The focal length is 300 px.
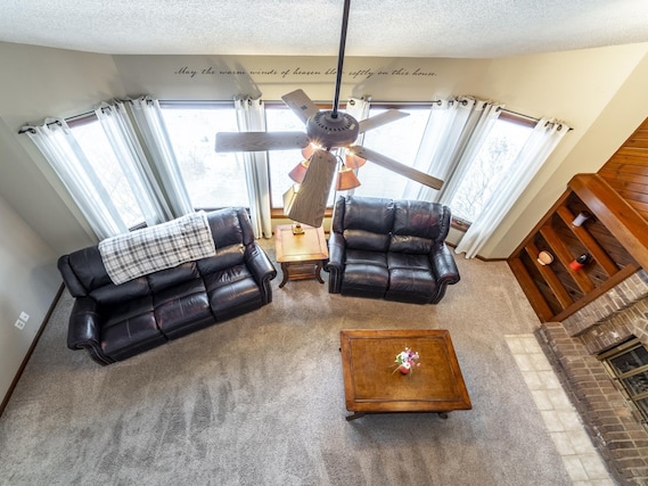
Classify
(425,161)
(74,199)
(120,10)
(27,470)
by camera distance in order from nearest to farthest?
(120,10)
(27,470)
(74,199)
(425,161)

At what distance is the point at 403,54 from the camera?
8.32 feet

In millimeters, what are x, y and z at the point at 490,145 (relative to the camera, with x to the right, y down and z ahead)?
(2038, -1209, 3741)

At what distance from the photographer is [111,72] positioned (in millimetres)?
2845

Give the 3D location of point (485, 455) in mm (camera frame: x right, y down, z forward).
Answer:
(1447, 1913, 2729)

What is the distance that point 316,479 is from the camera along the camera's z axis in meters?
2.50

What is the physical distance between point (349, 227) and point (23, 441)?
3821mm

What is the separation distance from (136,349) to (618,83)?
509 centimetres

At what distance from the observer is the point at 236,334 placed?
335 cm

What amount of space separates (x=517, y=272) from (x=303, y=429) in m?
3.46

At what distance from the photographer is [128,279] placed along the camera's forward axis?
3.12 m

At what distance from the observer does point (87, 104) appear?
2825 mm

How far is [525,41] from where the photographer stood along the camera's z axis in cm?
204

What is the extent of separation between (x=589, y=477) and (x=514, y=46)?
364cm

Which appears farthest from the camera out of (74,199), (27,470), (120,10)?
(74,199)

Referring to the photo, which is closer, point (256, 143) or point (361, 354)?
point (256, 143)

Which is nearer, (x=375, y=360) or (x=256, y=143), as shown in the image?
(x=256, y=143)

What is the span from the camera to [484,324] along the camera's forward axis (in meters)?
3.65

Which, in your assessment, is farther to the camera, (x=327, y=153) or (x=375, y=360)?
(x=375, y=360)

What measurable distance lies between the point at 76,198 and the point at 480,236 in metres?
4.88

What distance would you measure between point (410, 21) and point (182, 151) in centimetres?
308

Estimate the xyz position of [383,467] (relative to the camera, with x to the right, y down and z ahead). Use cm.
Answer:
(51, 195, 260)

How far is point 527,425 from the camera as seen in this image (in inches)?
115
